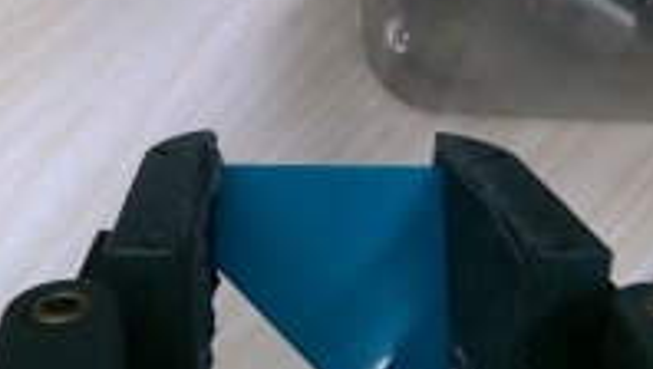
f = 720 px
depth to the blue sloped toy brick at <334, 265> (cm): 10
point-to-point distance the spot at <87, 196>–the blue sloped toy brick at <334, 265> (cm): 16
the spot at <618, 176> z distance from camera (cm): 25
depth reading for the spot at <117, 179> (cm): 24
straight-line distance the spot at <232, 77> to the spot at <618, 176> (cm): 14
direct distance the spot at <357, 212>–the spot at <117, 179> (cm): 15
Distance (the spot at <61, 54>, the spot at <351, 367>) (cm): 20
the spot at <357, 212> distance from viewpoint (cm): 11
